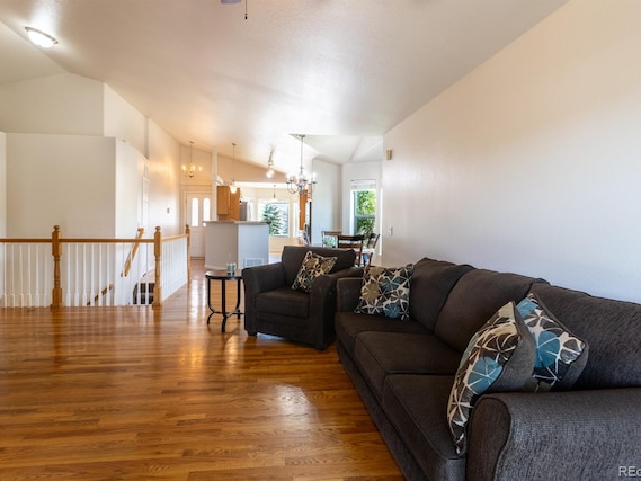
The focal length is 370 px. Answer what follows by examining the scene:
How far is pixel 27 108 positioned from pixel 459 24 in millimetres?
6470

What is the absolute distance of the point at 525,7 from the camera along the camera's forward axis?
6.81ft

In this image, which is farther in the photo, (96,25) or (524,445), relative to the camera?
(96,25)

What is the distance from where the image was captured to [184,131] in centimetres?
865

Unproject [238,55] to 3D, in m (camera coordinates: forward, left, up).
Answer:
(3.61, 0.79, 1.79)

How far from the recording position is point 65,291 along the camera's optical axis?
18.1 ft

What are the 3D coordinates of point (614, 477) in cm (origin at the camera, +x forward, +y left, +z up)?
(107, -87, -70)

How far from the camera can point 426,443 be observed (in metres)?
1.35

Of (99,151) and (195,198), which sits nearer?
(99,151)

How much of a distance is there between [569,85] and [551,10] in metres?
0.47

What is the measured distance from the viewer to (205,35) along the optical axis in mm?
3361

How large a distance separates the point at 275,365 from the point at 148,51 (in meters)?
3.72

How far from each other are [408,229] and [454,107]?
61.9 inches

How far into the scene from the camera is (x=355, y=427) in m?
2.14

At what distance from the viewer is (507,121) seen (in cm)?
255

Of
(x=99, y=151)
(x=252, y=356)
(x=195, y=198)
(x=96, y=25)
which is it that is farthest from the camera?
(x=195, y=198)

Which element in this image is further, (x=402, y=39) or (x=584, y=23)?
(x=402, y=39)

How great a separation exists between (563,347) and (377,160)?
24.5 feet

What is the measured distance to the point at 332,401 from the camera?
2451mm

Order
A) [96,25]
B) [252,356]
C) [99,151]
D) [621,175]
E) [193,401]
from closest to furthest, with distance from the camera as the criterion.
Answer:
[621,175] < [193,401] < [252,356] < [96,25] < [99,151]

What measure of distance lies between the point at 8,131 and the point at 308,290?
5559 mm

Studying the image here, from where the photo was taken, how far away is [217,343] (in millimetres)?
3603

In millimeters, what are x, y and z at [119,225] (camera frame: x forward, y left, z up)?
(6133, 3270, 238)
